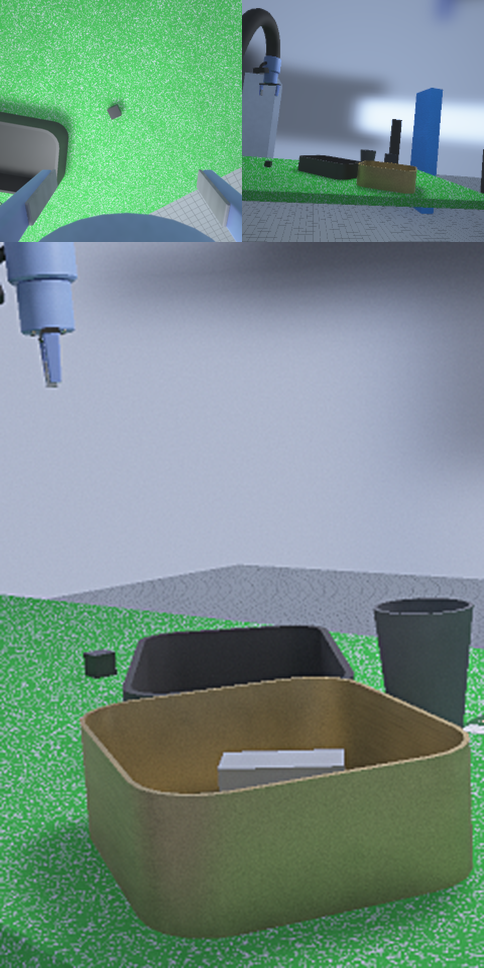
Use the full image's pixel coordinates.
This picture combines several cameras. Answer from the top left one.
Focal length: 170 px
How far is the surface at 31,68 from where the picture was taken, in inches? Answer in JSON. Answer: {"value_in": 15.4}
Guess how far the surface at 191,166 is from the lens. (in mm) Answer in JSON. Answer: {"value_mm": 445}
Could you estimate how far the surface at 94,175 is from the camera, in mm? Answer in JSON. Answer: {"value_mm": 461}
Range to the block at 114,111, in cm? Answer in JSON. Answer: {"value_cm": 38.6}
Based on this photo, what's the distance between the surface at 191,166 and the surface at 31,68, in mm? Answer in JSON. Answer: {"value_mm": 474}
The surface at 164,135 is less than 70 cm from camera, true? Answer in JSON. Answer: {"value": true}
